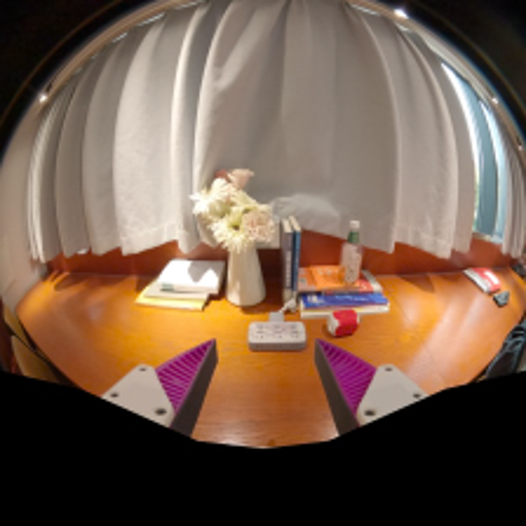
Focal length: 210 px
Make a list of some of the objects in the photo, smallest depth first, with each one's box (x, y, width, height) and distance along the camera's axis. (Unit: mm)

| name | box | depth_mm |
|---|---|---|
| red and white packet | [326, 310, 33, 26] | 470 |
| white power strip | [249, 322, 59, 28] | 480 |
| flower bouquet | [190, 169, 85, 136] | 498 |
| upright book | [279, 218, 15, 85] | 557 |
| clear plastic bottle | [340, 221, 24, 63] | 573 |
| blue book | [301, 291, 86, 19] | 612 |
| white vase | [225, 247, 40, 61] | 617 |
| yellow notebook | [136, 291, 71, 19] | 627 |
| orange book | [298, 265, 85, 29] | 672 |
| white book | [157, 258, 68, 36] | 682 |

